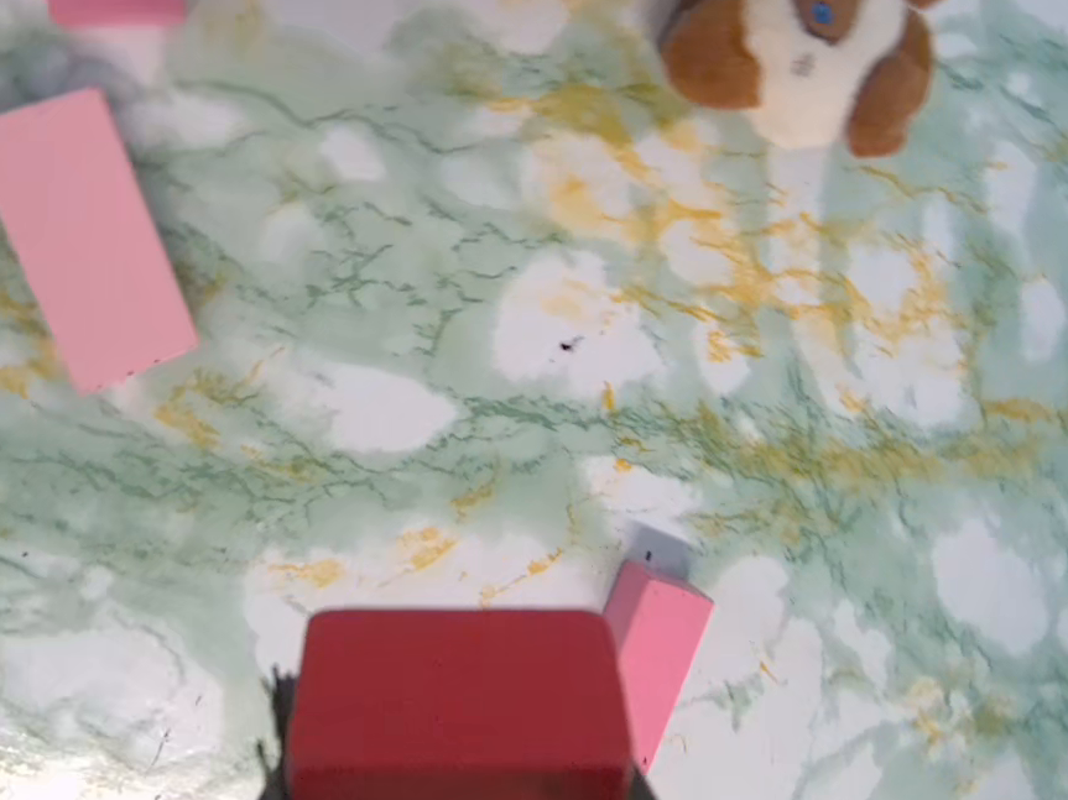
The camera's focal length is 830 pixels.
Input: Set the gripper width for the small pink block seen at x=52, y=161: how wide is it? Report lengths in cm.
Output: 2.9 centimetres
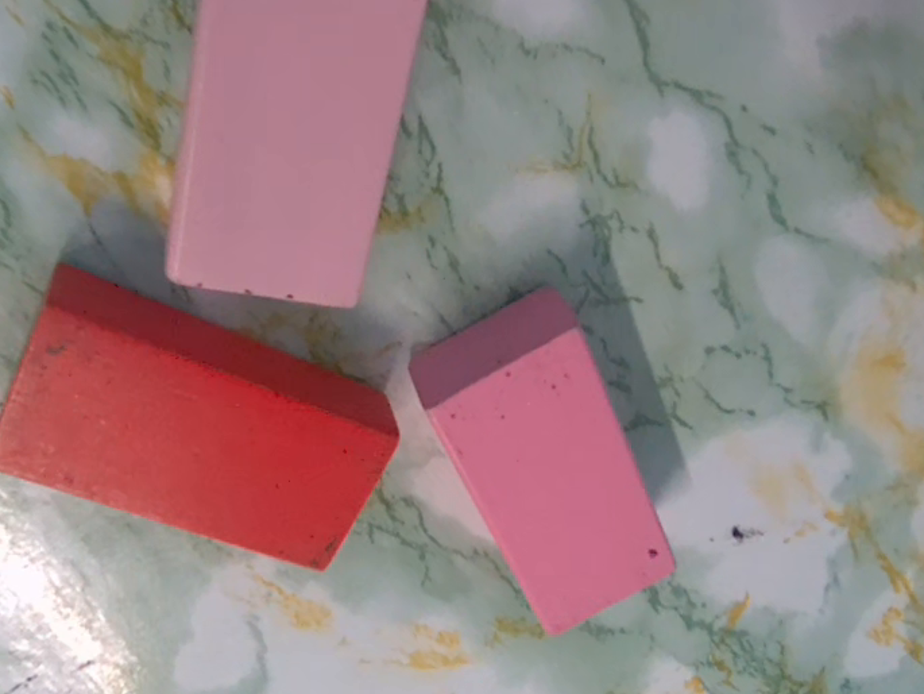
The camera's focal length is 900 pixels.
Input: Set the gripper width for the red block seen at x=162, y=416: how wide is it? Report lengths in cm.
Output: 3.2 centimetres
